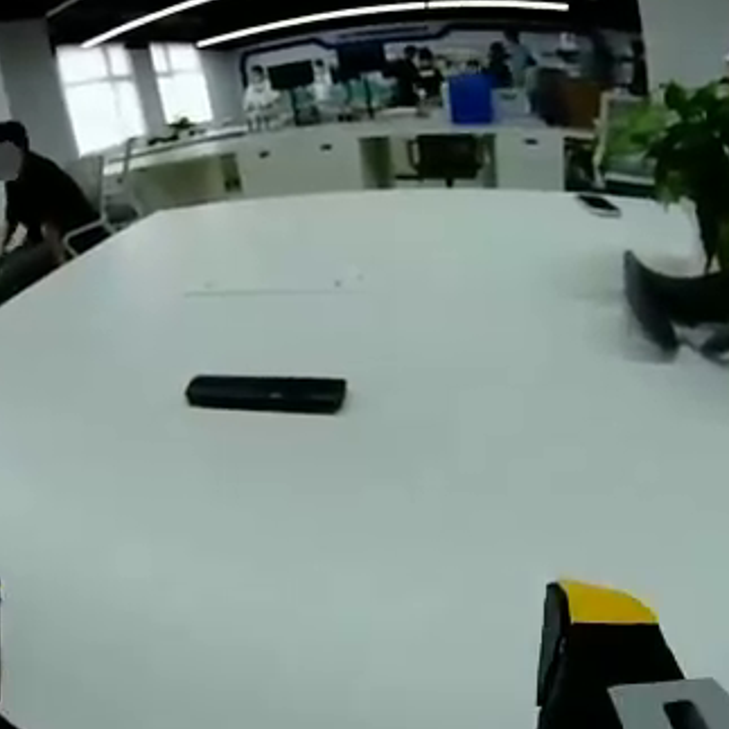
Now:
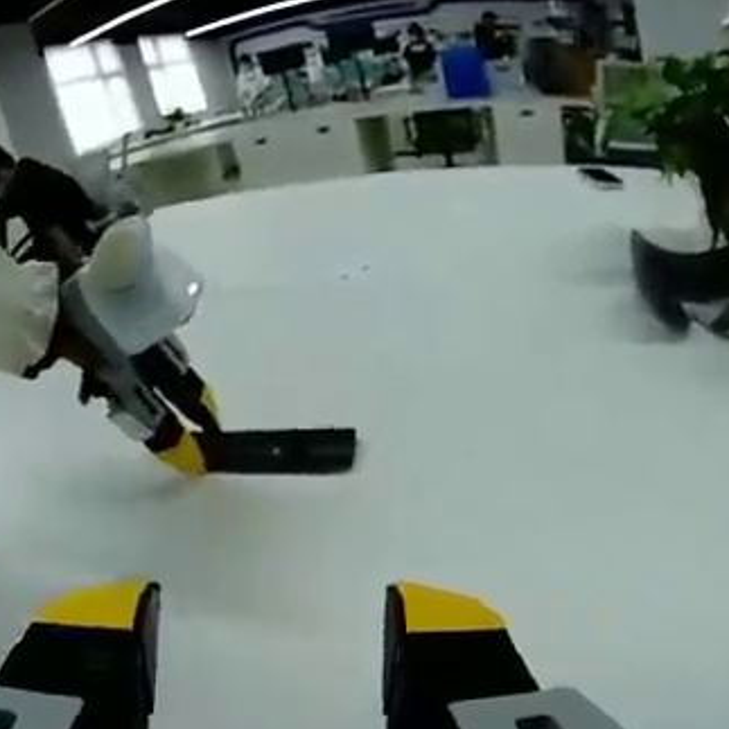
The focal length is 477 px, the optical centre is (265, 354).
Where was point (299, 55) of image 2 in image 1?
[308, 72]
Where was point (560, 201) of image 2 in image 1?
[558, 225]
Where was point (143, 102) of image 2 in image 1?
[150, 109]
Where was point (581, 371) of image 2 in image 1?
[573, 386]
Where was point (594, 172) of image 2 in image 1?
[593, 200]
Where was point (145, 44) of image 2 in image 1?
[156, 50]
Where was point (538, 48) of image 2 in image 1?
[545, 79]
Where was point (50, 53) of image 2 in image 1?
[62, 52]
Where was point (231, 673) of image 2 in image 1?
[205, 668]
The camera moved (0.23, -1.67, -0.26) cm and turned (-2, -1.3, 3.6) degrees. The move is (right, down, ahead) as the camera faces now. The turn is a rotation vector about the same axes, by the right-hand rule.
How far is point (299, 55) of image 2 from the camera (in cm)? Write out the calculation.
Match in image 1: (308, 72)
Lens distortion: too large to triangulate
Depth by eye ≈ 413.4 cm
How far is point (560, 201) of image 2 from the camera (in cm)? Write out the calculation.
Match in image 1: (558, 225)
Lens distortion: too large to triangulate
Depth by eye ≈ 69.1 cm
